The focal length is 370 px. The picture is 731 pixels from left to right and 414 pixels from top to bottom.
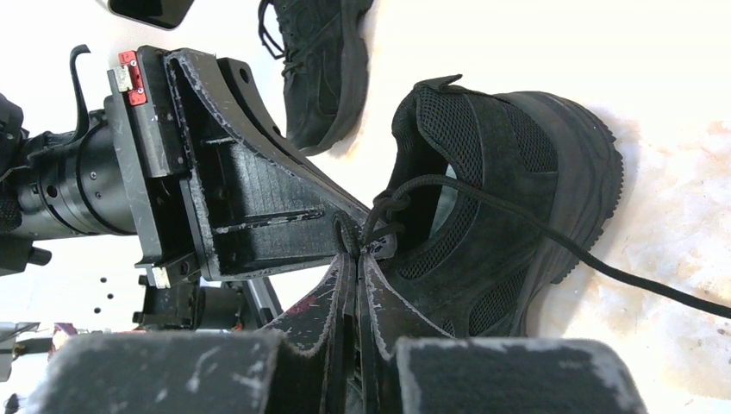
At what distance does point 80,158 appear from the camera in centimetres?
17.1

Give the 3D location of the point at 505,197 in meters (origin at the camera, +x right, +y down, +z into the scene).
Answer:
(0.062, -0.005, 0.164)

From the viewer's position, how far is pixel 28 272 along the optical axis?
0.403 meters

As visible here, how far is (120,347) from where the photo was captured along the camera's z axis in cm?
3.2

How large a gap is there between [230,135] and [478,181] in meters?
0.109

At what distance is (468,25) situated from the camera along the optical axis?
311 millimetres

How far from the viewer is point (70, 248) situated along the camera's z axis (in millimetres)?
434

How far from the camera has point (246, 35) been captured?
67.8 cm

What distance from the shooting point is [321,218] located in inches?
6.68

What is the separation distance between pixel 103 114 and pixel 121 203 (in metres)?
0.044

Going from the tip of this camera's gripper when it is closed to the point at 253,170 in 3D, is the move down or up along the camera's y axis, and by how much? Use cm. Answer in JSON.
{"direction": "up", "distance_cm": 3.8}

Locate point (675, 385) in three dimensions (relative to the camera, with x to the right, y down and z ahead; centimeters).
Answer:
(14.1, 8.0, 16.8)

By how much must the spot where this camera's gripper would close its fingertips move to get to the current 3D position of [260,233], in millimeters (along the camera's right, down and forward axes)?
(-46, -9, 27)

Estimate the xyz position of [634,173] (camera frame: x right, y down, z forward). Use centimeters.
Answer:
(14.2, -1.9, 19.6)

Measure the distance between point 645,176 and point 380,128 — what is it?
0.791ft

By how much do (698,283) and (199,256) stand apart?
0.227 m

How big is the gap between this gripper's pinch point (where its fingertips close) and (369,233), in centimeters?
1.8

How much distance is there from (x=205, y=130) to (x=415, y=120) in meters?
0.094

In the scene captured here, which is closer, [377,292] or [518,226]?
[377,292]

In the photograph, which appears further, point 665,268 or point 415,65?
point 415,65

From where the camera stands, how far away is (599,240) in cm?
20.3

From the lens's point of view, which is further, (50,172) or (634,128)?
(634,128)

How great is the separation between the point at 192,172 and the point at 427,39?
274 mm

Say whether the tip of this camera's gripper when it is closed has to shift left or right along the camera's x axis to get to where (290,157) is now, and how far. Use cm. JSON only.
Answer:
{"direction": "left", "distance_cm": 3.2}

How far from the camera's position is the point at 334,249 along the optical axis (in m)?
0.172

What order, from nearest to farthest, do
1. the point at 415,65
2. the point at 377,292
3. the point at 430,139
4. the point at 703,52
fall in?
the point at 377,292 < the point at 430,139 < the point at 703,52 < the point at 415,65

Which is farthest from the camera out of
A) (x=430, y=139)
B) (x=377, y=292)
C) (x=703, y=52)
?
(x=703, y=52)
